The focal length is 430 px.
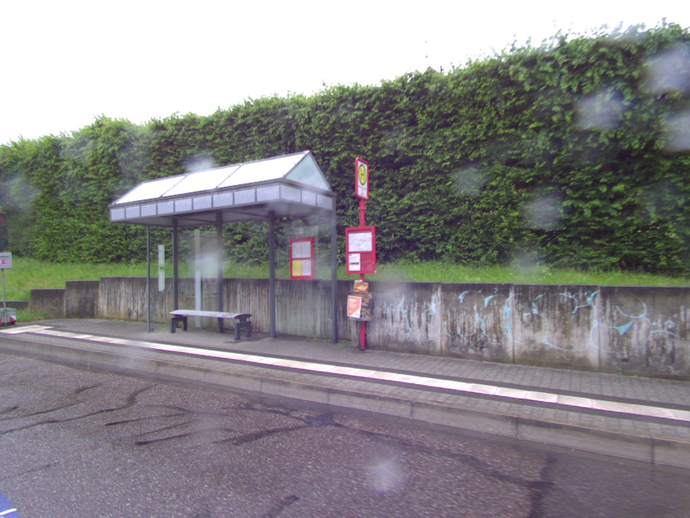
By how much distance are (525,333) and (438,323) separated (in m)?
1.18

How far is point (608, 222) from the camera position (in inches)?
295

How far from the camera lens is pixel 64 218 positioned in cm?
1414

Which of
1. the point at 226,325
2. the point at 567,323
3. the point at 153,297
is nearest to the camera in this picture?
the point at 567,323

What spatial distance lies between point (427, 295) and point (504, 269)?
204 centimetres

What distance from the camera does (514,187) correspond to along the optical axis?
316 inches

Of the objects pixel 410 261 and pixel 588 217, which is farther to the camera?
pixel 410 261

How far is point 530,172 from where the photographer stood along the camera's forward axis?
7.90m

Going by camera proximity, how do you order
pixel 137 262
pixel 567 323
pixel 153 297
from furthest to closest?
pixel 137 262 → pixel 153 297 → pixel 567 323

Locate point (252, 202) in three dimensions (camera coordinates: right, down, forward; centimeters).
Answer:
(-141, -83, 651)

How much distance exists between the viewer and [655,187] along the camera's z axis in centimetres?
724

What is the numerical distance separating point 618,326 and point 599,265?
2.08 m

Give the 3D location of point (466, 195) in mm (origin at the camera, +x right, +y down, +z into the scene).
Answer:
(2329, -1186, 8527)

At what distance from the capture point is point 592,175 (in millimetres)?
7504

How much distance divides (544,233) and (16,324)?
40.8 feet

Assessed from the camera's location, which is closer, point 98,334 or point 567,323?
point 567,323

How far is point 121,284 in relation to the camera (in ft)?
35.6

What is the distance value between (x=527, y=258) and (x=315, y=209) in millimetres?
4031

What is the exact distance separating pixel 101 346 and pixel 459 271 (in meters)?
11.0

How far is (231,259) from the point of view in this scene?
11.3 meters

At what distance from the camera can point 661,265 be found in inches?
286

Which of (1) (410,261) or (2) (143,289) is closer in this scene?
(1) (410,261)

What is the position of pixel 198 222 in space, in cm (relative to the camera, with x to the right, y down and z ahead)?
(-318, -77, 923)
